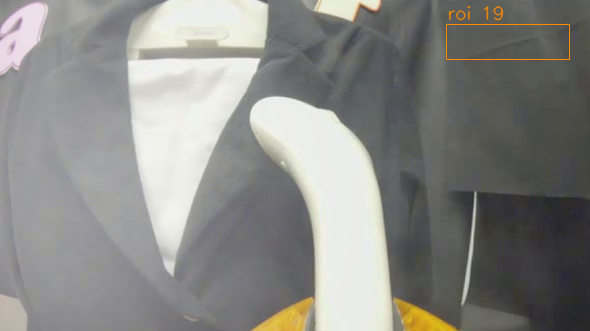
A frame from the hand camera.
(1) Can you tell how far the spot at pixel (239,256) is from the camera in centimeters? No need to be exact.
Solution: around 20 cm
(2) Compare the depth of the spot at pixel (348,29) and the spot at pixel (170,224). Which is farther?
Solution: the spot at pixel (348,29)
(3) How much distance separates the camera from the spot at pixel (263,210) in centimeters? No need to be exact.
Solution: around 21 cm
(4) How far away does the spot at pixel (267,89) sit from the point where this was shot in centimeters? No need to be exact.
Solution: around 21 cm
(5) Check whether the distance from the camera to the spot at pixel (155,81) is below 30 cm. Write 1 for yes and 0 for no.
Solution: 1
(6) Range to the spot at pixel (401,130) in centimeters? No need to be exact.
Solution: around 26 cm
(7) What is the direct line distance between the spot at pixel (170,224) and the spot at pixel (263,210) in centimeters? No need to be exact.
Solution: around 6 cm
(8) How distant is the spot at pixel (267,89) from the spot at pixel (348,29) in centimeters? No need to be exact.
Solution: around 11 cm
